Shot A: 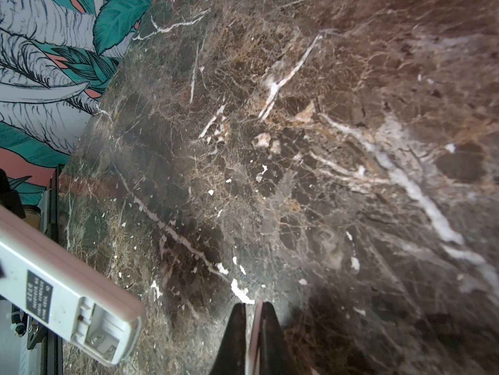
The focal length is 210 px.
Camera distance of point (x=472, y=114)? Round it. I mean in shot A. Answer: 9 cm
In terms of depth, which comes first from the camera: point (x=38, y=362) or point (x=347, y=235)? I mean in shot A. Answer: point (x=347, y=235)
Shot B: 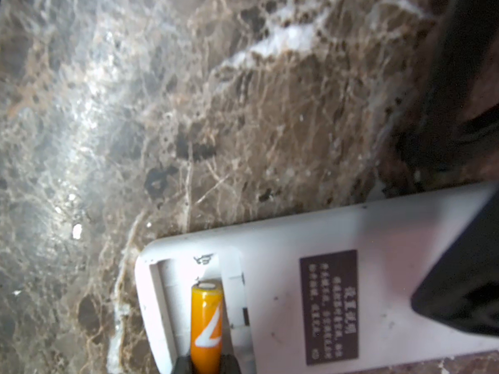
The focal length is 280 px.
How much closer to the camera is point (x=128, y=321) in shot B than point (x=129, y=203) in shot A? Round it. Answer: 16 cm
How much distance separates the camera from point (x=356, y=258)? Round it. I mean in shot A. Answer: 10 cm
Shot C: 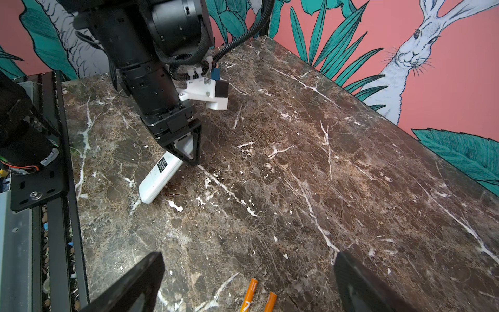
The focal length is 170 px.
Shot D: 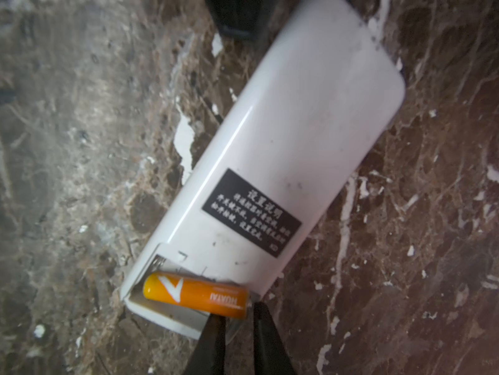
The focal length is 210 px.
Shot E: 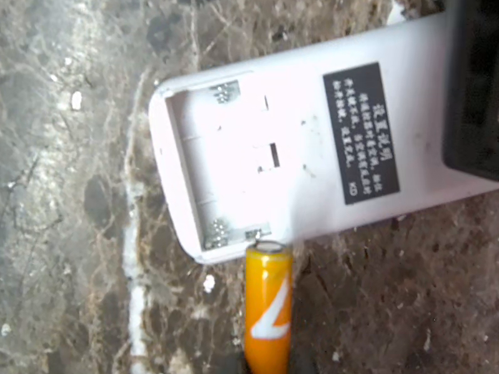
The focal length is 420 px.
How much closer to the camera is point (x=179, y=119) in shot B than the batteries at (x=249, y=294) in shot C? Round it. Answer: 15 cm
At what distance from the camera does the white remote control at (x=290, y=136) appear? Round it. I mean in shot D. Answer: 8 cm
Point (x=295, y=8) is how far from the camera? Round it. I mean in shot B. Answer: 9 cm
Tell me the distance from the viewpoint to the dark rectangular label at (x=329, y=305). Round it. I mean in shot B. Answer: 9 cm
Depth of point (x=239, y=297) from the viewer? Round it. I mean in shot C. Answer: 24 cm
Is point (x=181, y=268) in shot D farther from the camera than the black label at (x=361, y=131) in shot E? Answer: no
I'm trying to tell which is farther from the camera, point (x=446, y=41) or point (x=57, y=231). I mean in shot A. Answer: point (x=57, y=231)
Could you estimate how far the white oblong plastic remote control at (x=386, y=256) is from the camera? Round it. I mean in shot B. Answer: 9 cm
